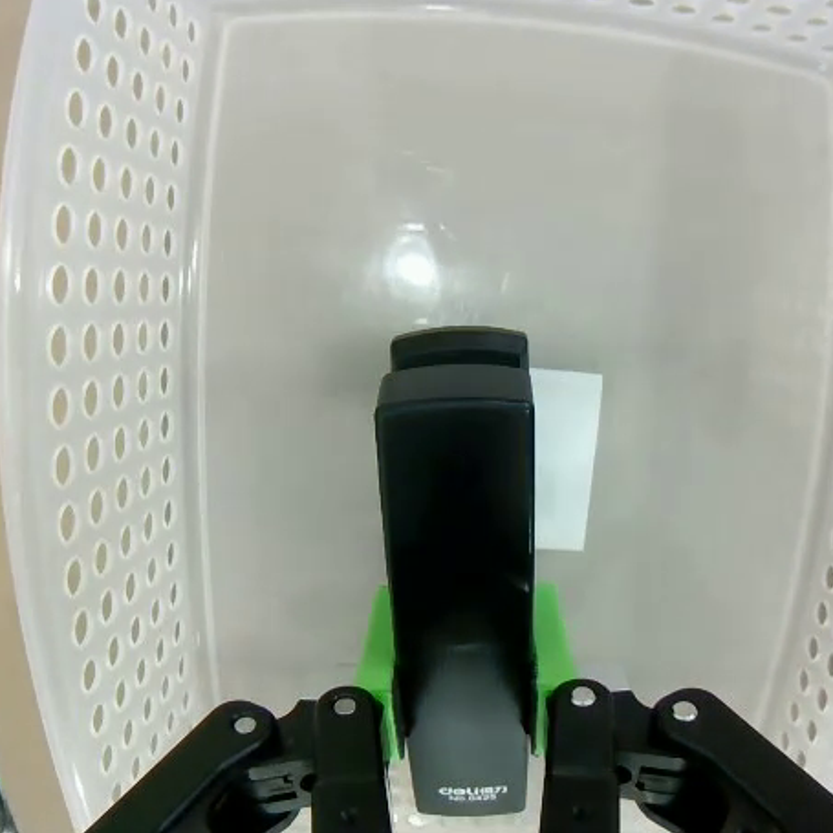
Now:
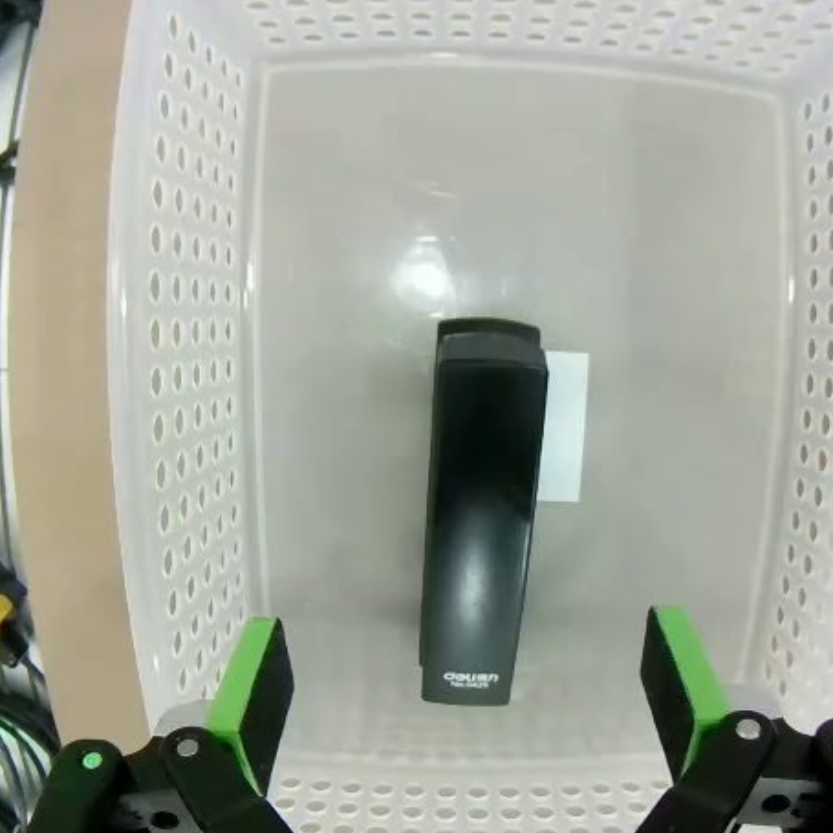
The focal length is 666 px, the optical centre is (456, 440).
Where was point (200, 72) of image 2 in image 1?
[138, 17]
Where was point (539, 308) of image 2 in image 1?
[542, 311]
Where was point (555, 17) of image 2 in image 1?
out of view
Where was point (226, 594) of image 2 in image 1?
[161, 649]
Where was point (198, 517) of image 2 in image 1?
[121, 565]
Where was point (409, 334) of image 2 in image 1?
[385, 343]
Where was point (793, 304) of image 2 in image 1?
out of view
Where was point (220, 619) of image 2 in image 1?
[154, 680]
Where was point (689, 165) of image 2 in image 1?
[730, 153]
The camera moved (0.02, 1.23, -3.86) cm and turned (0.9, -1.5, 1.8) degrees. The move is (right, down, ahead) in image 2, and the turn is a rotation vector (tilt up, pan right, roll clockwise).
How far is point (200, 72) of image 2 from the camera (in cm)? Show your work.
Same point in image 1: (138, 17)
Lens distortion: too large to triangulate
Estimated depth ~ 16.0 cm
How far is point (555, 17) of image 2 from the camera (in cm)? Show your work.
Same point in image 1: out of view, so can't triangulate
Estimated depth ~ 17.0 cm
